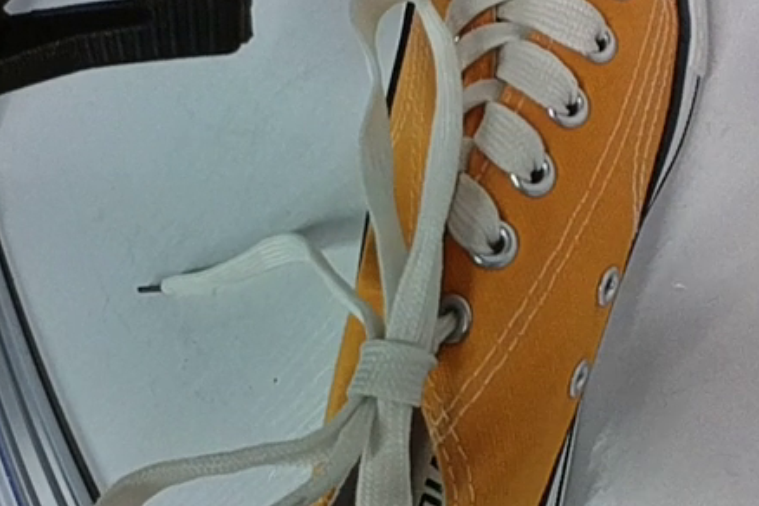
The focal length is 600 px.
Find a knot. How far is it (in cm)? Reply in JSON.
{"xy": [394, 368], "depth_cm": 9.9}
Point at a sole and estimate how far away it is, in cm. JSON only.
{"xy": [690, 64], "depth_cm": 11.8}
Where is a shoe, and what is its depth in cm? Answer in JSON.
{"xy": [517, 165], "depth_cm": 11.1}
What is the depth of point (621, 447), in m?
0.143
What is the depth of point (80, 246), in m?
0.308
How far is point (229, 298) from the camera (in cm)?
23.6
